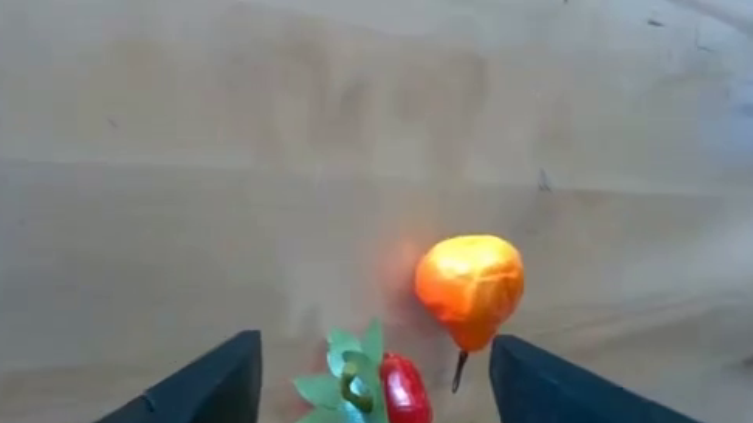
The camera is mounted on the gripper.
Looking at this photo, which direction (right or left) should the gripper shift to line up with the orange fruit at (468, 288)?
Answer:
Right.
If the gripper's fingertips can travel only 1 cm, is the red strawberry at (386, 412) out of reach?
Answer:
Yes.
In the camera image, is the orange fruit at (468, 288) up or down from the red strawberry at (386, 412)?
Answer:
Up.
